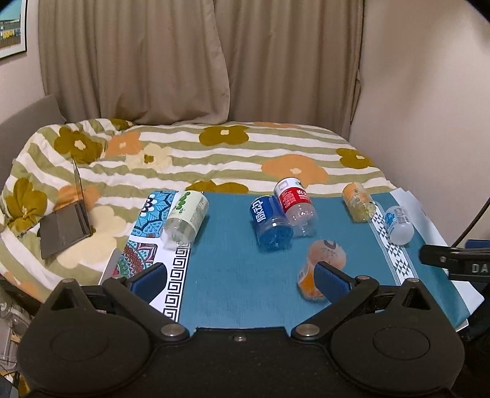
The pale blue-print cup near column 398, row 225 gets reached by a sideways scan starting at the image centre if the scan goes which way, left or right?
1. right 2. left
1
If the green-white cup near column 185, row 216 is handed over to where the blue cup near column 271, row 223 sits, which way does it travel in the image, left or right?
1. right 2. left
1
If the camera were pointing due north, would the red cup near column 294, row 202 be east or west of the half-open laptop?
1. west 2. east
2
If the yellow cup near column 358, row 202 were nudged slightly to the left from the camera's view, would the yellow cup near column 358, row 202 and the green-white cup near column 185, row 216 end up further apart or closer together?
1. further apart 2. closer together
2
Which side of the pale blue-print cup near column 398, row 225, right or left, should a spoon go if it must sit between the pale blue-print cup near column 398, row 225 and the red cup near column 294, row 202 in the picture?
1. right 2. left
2
